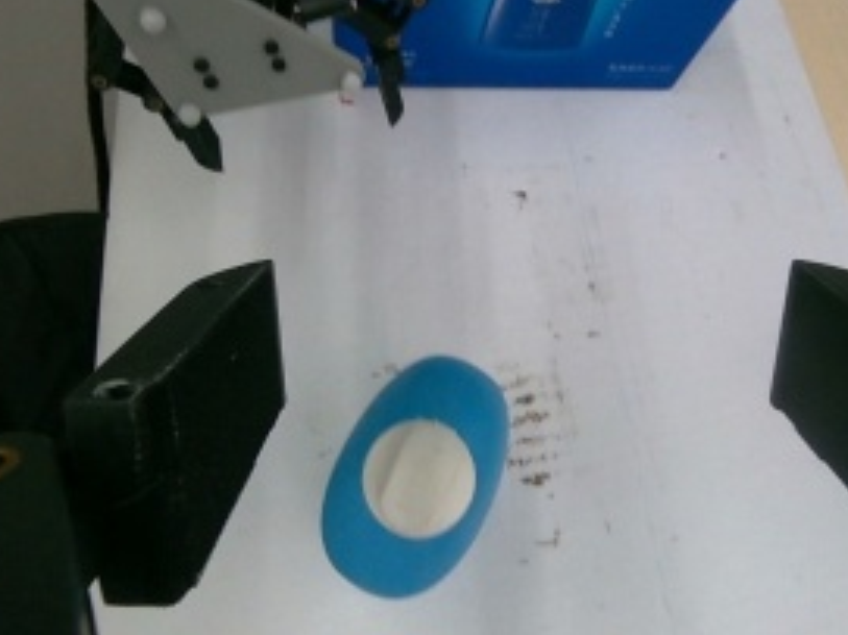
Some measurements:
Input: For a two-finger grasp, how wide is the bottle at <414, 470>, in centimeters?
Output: Around 5.0 centimeters across.
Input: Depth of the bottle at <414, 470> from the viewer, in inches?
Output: I'd estimate 7.5 inches.
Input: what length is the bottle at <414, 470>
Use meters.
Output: I'd guess 0.079 meters.
